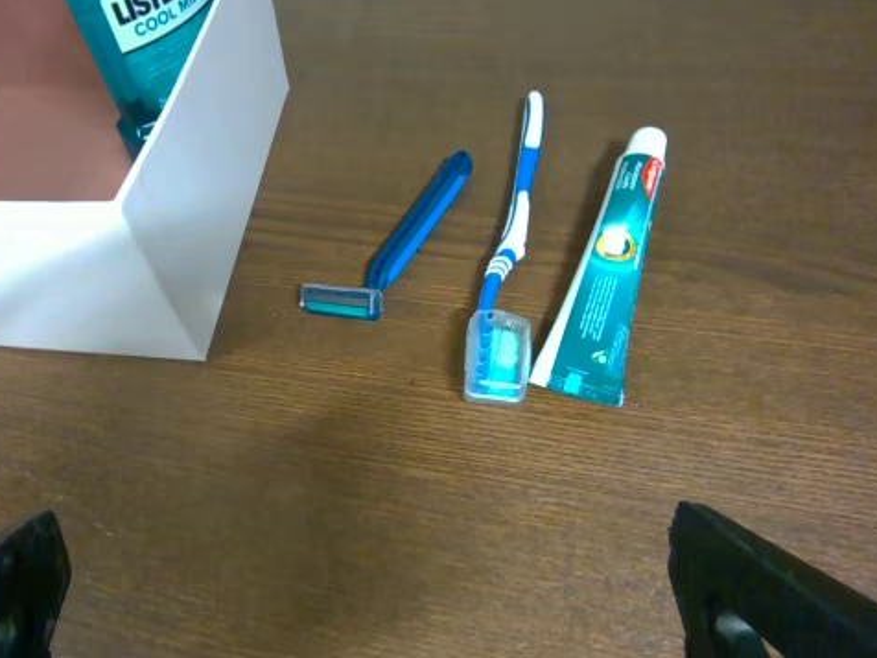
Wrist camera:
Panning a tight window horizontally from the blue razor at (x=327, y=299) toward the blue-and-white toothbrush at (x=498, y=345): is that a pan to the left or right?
right

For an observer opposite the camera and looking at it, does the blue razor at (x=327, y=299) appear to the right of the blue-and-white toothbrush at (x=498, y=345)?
yes

